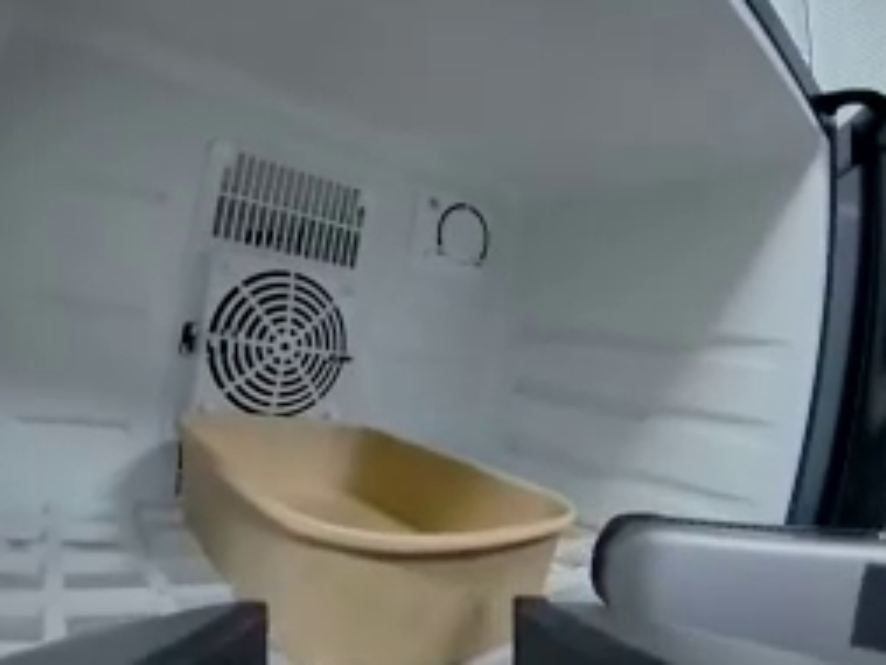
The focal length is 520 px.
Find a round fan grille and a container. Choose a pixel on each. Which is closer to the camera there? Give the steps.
Round fan grille: pixel (274, 330), depth ≈ 27.7 cm
Container: pixel (390, 554), depth ≈ 13.0 cm
Comparison: 13.0 < 27.7
Answer: container
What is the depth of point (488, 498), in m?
0.212
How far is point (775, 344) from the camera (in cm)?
22.8
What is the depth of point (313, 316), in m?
0.291
